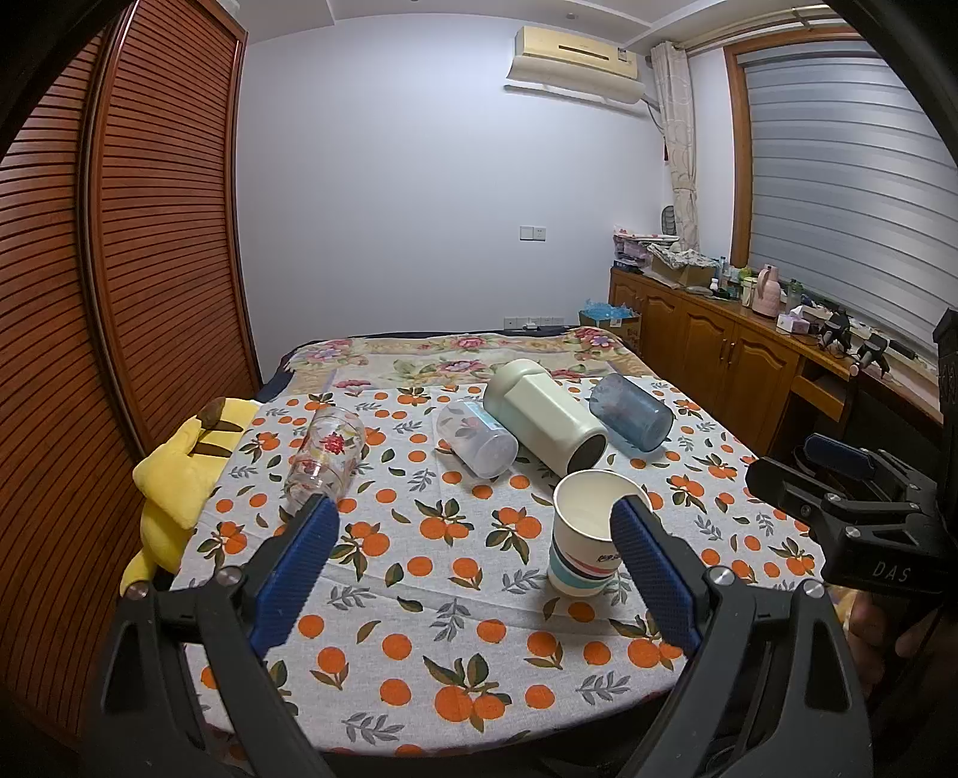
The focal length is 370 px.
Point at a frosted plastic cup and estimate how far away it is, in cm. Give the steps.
Location: (476, 437)
Edge pixels: (445, 407), (507, 469)
Apparent span = √((507 - 445)² + (469 - 407)²) = 88 px
Physical span ≈ 9.4 cm
Distance = focal length × physical span / apparent span = 370 × 9.4 / 88 = 39.5 cm
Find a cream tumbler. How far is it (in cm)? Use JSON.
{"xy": [542, 416], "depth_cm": 36.8}
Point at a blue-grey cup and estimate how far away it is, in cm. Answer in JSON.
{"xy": [629, 410], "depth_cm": 41.8}
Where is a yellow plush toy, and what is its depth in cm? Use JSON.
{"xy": [180, 461], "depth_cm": 44.8}
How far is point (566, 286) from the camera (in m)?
2.361
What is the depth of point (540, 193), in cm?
203.8
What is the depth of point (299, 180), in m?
1.714
